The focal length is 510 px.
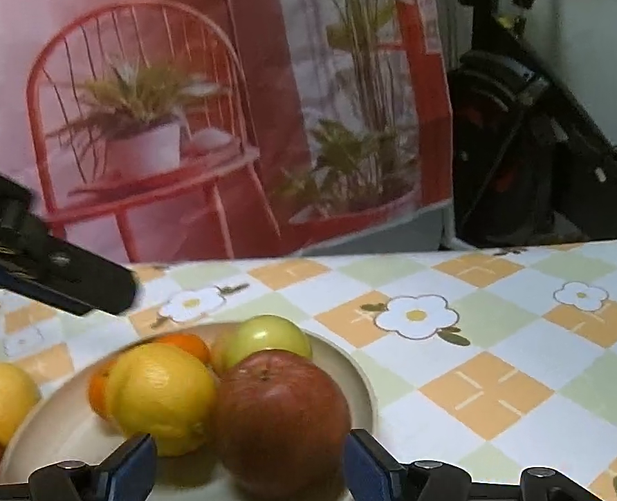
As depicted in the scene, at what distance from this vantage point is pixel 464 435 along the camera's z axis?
0.782 feet

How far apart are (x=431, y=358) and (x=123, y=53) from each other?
0.792 meters

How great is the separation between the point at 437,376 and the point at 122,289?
0.184 meters

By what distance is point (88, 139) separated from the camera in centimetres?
85.6

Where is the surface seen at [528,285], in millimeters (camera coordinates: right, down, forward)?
(164, 21, 359)

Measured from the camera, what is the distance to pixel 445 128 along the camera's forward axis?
121.3 centimetres

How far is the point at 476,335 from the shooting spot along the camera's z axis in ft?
1.027

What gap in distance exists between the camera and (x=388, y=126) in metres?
1.145

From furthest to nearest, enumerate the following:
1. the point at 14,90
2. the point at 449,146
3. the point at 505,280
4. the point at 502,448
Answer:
the point at 449,146 > the point at 14,90 > the point at 505,280 > the point at 502,448

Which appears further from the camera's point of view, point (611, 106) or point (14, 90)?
point (611, 106)

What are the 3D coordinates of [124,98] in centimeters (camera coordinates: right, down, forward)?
(-32.3, -28.3, 86.6)

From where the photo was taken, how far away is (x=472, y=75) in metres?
1.190

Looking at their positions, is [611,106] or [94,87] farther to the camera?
[611,106]

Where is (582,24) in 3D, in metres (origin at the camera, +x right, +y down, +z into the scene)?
(0.730, -0.613, 1.133)

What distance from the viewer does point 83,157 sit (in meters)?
0.862

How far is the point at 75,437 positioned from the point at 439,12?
1248 millimetres

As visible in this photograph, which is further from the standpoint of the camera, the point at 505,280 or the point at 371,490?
the point at 505,280

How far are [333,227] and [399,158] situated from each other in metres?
0.229

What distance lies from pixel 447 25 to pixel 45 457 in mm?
1279

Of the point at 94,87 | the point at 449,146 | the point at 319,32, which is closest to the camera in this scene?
the point at 94,87

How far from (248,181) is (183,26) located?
1.105ft

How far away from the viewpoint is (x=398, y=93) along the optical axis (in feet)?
3.709

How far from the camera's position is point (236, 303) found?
0.401 metres
